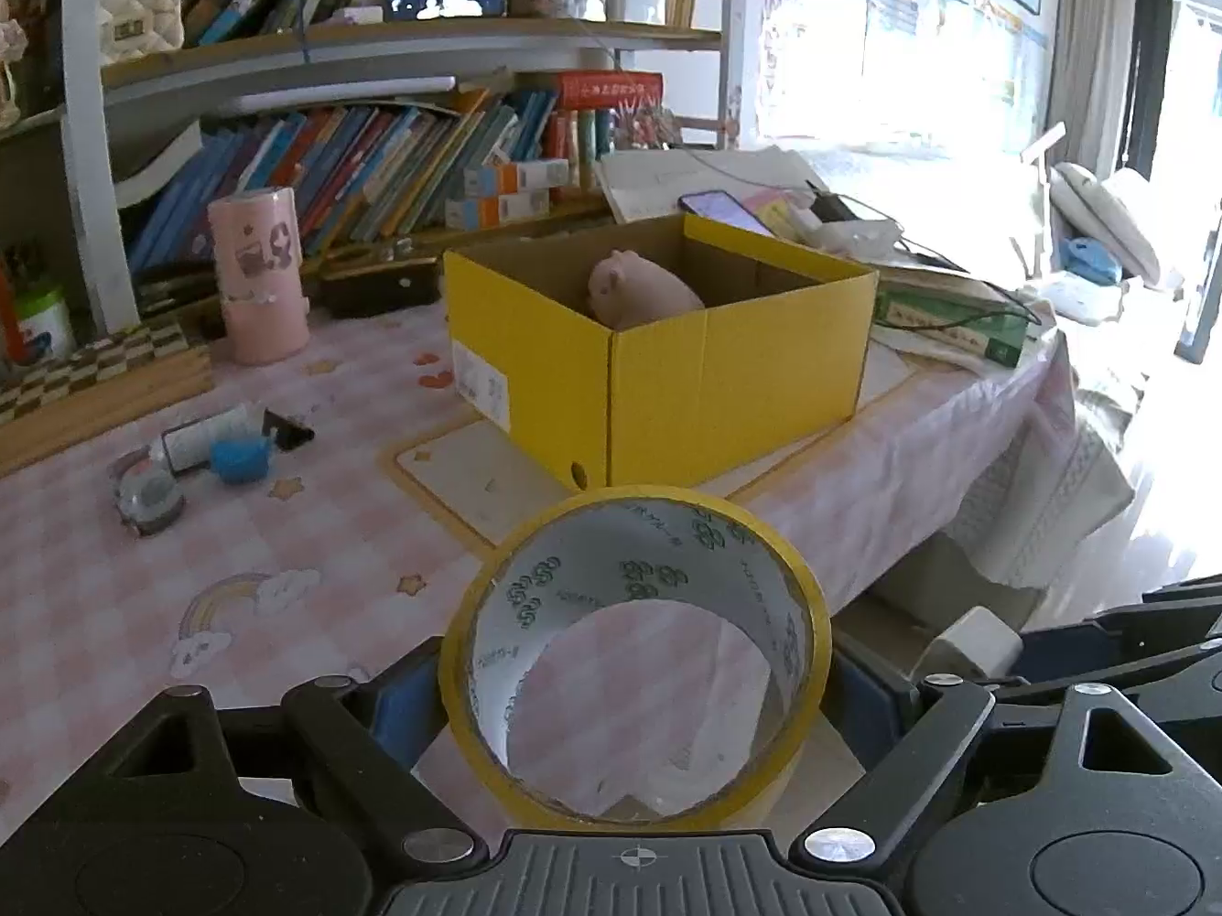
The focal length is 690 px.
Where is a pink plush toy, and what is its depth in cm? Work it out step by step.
Location: (640, 289)
Edges: (587, 298), (675, 275)
Apparent size = sqrt((675 - 587)^2 + (298 - 275)^2) = 91 px
True size: about 7.3 cm
Distance = focal length * true size / apparent size = 690 * 7.3 / 91 = 55.4 cm
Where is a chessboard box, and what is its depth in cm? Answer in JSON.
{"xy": [81, 399], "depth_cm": 44.4}
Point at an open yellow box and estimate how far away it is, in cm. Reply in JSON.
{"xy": [731, 371], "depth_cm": 39.7}
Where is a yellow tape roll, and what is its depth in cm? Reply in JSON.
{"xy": [686, 573], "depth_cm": 16.4}
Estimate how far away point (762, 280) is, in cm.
54.0
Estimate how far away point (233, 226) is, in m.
0.51
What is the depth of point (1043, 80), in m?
2.59
